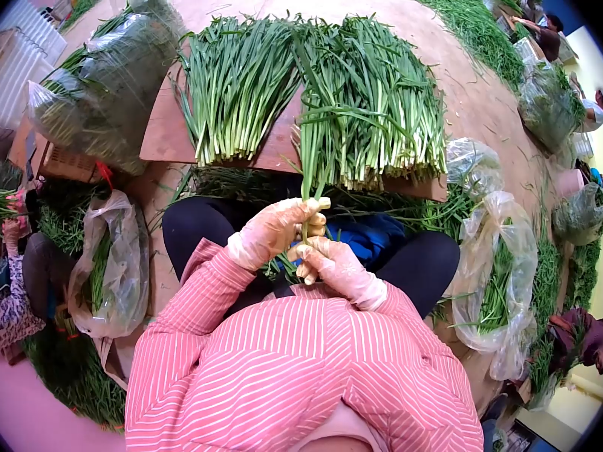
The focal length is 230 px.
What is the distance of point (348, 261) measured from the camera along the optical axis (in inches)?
12.90

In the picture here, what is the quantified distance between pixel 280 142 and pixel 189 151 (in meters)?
0.207

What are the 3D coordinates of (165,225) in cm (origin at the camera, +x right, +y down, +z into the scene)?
(-22.8, -0.1, 34.2)

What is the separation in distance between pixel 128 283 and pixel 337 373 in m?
0.837

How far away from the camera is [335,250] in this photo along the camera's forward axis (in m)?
0.333

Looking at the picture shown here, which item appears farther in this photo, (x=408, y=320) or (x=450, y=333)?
(x=450, y=333)

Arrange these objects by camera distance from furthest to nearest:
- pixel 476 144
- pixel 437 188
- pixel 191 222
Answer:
pixel 476 144
pixel 437 188
pixel 191 222

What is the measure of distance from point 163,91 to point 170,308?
0.533 m

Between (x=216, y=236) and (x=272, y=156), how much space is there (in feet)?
0.688

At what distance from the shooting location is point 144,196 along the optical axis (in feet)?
2.579

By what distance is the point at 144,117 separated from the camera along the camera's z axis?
0.569 m

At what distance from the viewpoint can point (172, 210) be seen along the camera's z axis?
35.1cm

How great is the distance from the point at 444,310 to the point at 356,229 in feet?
2.232

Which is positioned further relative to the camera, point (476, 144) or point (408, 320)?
point (476, 144)

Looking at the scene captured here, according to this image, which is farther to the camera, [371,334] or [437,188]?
[437,188]

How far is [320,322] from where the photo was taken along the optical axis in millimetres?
253

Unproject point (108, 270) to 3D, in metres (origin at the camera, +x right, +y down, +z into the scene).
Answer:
(-0.691, 0.161, 0.606)

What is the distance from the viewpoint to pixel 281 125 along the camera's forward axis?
1.563 feet

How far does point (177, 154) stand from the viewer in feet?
1.495

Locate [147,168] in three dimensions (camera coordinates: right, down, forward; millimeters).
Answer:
(-639, -243, 788)

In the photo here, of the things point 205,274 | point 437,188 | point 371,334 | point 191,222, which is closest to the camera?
point 371,334

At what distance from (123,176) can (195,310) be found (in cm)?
90.3

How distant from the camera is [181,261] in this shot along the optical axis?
34.5 centimetres
